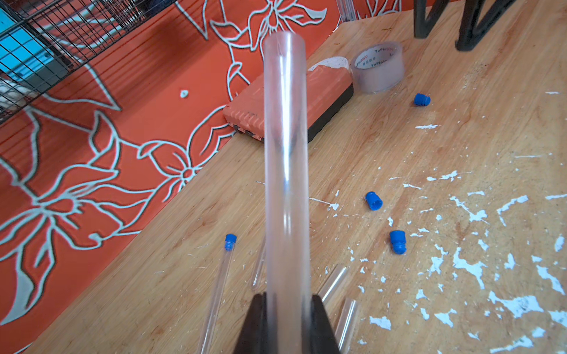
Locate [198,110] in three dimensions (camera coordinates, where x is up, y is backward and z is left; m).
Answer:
(0.148, -0.569, 0.202)

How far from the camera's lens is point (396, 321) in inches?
8.44

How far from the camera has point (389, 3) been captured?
27.20 inches

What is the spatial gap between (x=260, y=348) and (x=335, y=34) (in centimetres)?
80.7

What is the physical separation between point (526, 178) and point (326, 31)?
708 millimetres

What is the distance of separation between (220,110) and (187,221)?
0.912 ft

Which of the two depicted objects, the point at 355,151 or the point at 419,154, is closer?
the point at 419,154

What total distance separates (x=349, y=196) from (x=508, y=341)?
0.195 m

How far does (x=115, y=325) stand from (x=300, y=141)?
46.8 cm

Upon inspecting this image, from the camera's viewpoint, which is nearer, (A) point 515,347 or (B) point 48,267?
(A) point 515,347

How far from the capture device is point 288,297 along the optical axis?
7.2 centimetres

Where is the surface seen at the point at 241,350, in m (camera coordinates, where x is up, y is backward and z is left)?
(-0.042, -0.062, 0.011)

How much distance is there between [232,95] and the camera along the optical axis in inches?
24.22

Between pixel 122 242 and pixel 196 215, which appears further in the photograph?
pixel 122 242

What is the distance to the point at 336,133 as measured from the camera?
0.419 metres

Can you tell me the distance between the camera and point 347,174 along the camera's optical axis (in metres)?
0.350

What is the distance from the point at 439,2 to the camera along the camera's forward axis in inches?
9.27

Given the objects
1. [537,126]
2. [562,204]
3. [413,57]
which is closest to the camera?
[562,204]

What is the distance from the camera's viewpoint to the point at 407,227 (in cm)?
26.1

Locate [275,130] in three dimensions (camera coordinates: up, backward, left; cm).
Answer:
(1.4, -7.7, 0.2)

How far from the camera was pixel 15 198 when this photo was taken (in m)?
0.413

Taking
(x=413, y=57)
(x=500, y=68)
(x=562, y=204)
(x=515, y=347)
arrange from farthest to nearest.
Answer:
(x=413, y=57), (x=500, y=68), (x=562, y=204), (x=515, y=347)

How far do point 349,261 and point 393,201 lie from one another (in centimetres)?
9.0
